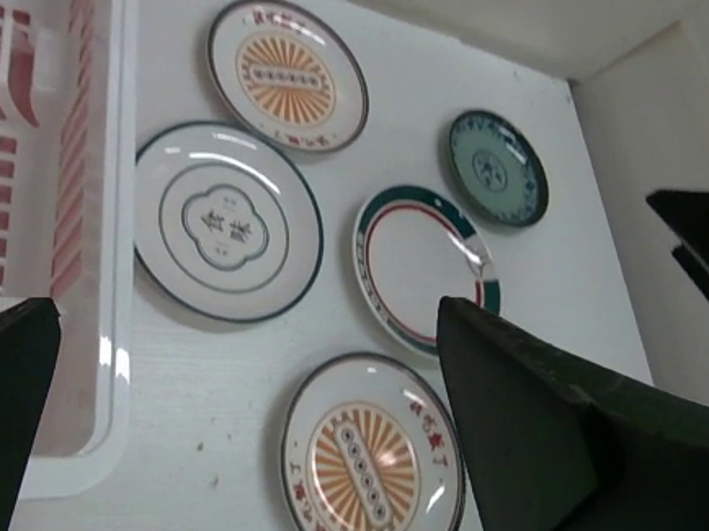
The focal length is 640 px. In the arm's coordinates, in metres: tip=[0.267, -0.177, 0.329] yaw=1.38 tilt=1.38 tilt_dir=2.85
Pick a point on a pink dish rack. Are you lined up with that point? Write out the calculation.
Pink dish rack: at (4, 72)
Spot straight below the gripper: (66, 438)
Gap right in the image ≈ -0.064 m
Gap up in the image ≈ 0.245 m
Image right, in the arm's axes = (cos(yaw), sin(yaw)) = (cos(1.38), sin(1.38)) = (0.190, 0.982)
Image up, in the arm's axes = (-sin(yaw), cos(yaw)) = (-0.982, 0.190)
Move = gap right * image right + gap up * image up = -0.064 * (0.190, 0.982) + 0.245 * (-0.982, 0.190) = (-0.253, -0.016) m
New position = tip + move = (0.267, -0.177) + (-0.253, -0.016) = (0.014, -0.193) m
Distance to move = sqrt((-0.253)^2 + (-0.016)^2) = 0.254 m
Lined up (within 0.02 m)? 0.254 >= 0.02, so no
